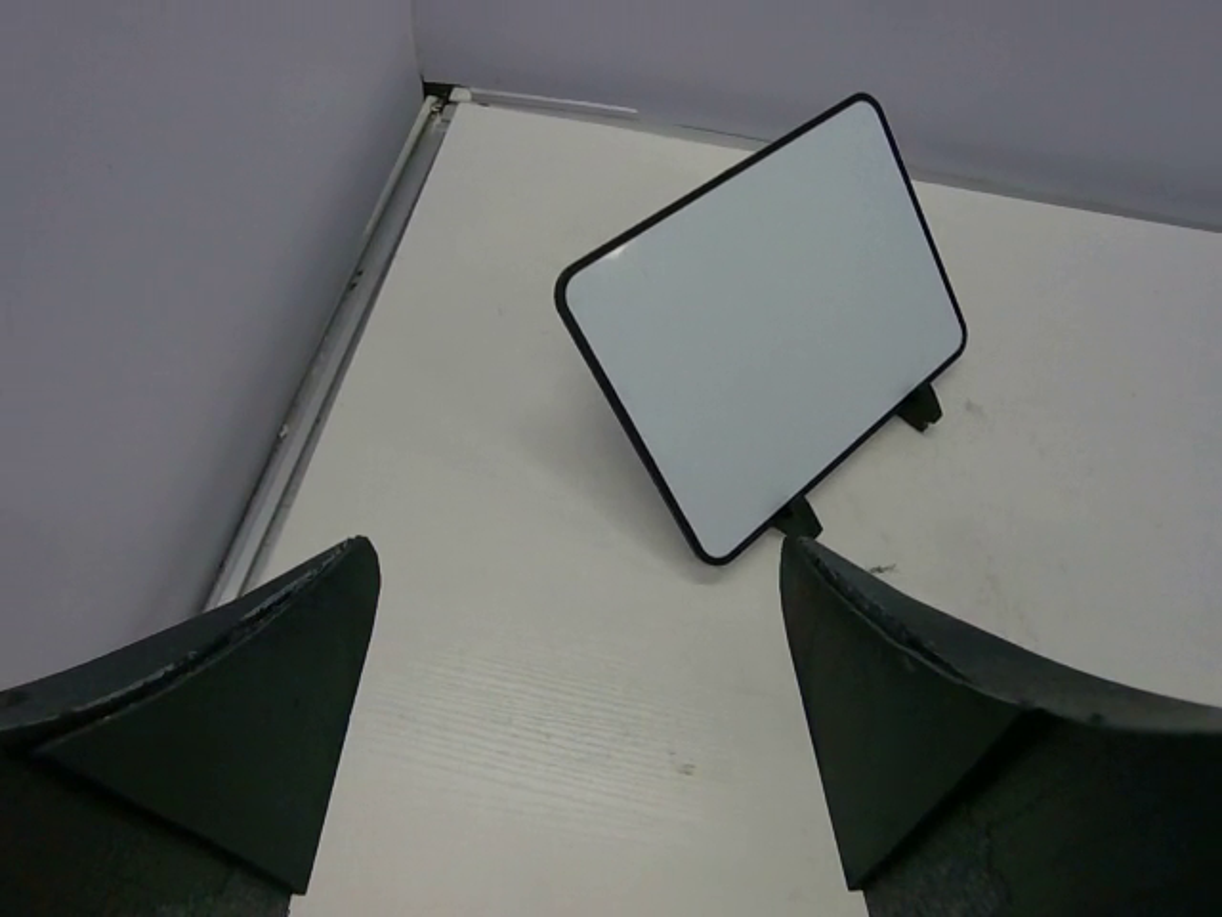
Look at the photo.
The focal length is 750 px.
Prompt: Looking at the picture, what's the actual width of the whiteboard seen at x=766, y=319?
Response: Close to 0.207 metres.

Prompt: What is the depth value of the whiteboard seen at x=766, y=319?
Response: Around 0.486 metres.

